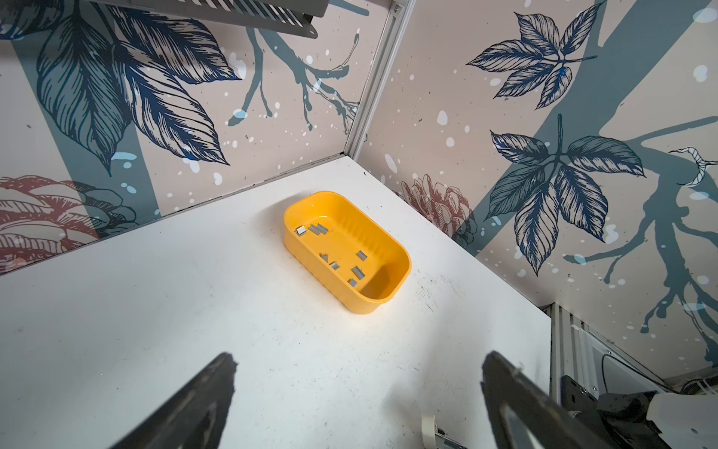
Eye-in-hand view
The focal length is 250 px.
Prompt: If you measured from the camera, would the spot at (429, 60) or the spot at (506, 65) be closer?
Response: The spot at (506, 65)

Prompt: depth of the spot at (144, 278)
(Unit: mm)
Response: 370 millimeters

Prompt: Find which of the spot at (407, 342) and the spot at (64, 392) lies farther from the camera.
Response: The spot at (407, 342)

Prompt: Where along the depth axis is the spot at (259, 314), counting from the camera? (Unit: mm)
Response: 392 millimeters

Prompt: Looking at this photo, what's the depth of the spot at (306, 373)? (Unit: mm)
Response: 359 millimeters

